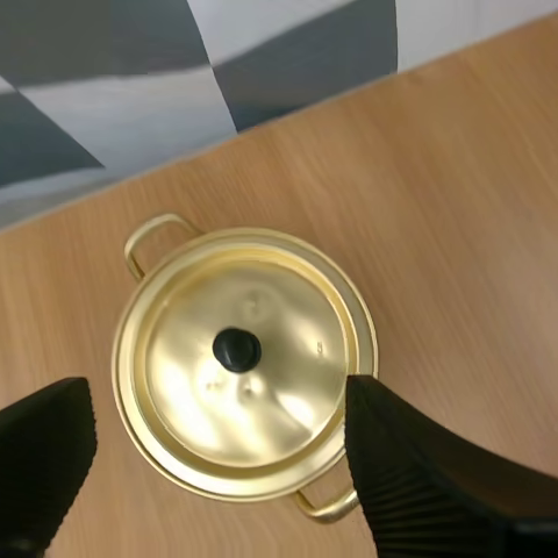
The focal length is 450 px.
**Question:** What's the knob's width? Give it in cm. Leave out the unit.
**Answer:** 2.9

